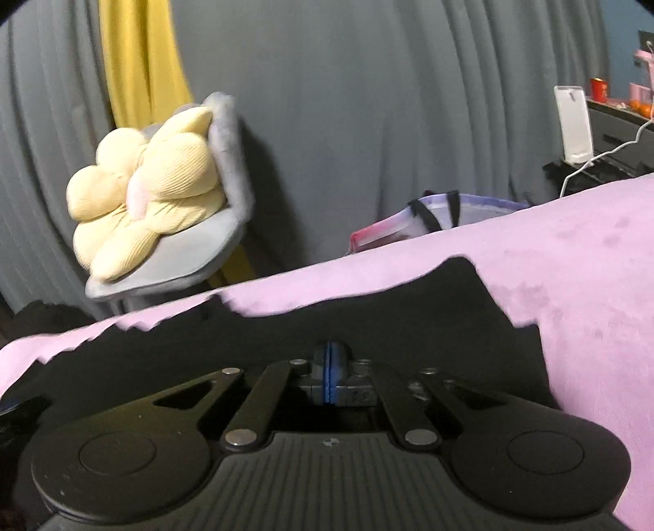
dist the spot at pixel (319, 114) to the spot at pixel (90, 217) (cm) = 65.9
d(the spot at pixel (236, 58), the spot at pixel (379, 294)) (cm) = 80.3
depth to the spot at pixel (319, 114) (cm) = 73.6
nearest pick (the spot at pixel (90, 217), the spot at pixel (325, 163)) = spot at pixel (90, 217)
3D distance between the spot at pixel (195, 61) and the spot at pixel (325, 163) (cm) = 50.3
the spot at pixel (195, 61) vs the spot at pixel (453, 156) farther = spot at pixel (453, 156)
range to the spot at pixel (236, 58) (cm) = 63.5
